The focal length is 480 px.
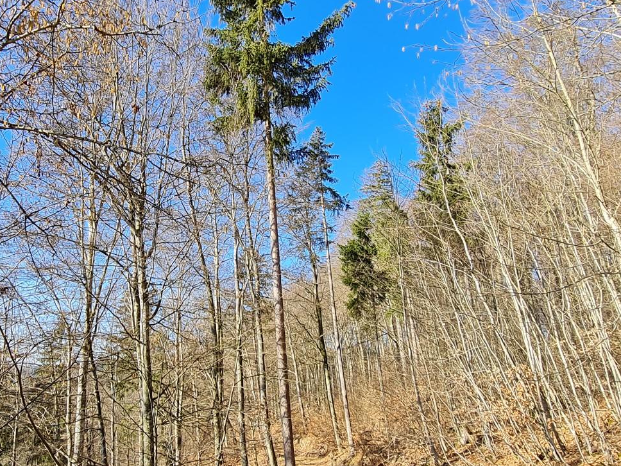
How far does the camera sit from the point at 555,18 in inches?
197

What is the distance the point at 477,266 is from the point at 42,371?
1012 cm

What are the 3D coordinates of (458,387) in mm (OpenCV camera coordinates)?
(3392, 3825, 12478)

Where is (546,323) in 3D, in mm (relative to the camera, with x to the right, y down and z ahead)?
(4446, 1838, 10466)

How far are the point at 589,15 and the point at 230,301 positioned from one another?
10.6 metres

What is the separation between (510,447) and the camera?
10.3 meters

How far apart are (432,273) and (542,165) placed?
4510 mm

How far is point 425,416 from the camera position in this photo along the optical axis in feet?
43.8

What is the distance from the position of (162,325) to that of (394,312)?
10945 mm

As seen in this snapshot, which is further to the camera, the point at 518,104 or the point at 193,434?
the point at 193,434

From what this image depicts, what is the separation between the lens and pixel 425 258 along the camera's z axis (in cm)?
1176

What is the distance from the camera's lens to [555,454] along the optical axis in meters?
9.31

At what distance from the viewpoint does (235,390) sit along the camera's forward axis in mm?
11637

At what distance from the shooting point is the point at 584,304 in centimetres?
929

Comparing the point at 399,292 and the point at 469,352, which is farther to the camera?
the point at 399,292

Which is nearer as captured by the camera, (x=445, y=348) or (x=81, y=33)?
(x=81, y=33)

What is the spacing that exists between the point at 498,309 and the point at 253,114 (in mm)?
6929

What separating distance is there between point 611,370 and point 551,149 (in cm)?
384

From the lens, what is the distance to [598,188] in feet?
22.3

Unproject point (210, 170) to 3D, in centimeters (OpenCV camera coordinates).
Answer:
(-67, -39, 299)

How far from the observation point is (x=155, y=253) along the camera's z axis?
752 cm

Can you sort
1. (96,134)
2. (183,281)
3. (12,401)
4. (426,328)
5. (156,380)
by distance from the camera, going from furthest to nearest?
(426,328)
(183,281)
(156,380)
(96,134)
(12,401)

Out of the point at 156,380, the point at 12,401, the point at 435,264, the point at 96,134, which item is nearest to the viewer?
the point at 12,401
